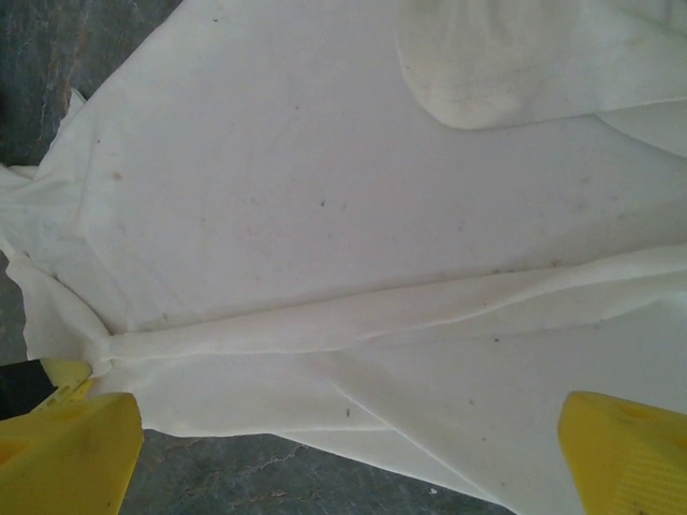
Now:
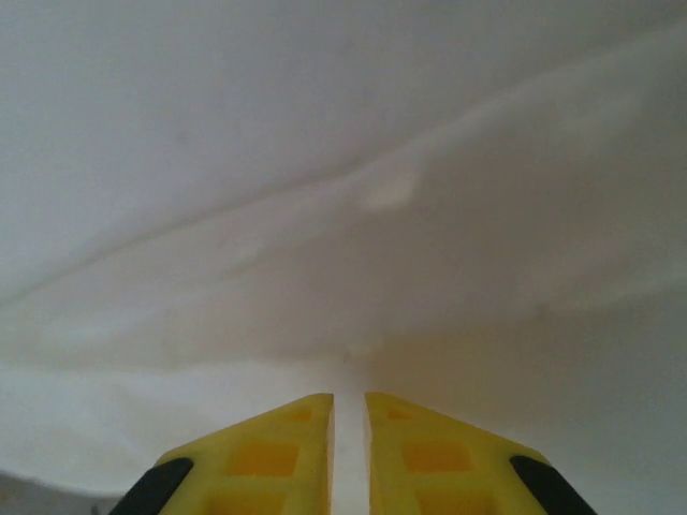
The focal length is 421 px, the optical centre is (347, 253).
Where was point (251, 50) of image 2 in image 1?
[506, 207]
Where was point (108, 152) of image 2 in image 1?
[420, 226]
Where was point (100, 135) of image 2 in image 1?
[421, 219]
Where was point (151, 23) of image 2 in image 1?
[472, 190]
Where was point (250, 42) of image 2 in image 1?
[507, 205]
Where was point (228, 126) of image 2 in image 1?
[484, 228]
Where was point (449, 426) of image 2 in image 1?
on the gripper
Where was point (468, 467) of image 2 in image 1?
on the gripper
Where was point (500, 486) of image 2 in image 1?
on the gripper
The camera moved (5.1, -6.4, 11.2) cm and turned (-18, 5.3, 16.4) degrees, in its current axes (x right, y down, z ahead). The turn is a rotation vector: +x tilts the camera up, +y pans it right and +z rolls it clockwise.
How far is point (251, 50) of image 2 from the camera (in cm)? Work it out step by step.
In image 1: (506, 207)
Lens distortion: small
Without the rotation = (506, 207) rotated by (18, -5.3, -16.4) degrees = (437, 26)
Shift in x = 437 − 251 = 186 px
Pixels from centre = 437 − 347 = 90 px
Depth = (focal length × move right − pixels from centre × move ahead) ÷ shift = (421 × 5.1 − 90 × 11.2) ÷ 186 = (2147.1 − 1008) ÷ 186 = 1139.1 ÷ 186 = 6.1 cm
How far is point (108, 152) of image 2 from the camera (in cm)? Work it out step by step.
In image 1: (420, 226)
Lens distortion: small
Without the rotation = (420, 226) rotated by (18, -5.3, -16.4) degrees = (354, 73)
Shift in x = 354 − 108 = 246 px
Pixels from centre = 354 − 347 = 7 px
Depth = (focal length × move right − pixels from centre × move ahead) ÷ shift = (421 × 5.1 − 7 × 11.2) ÷ 246 = (2147.1 − 78.4) ÷ 246 = 2068.7 ÷ 246 = 8.4 cm
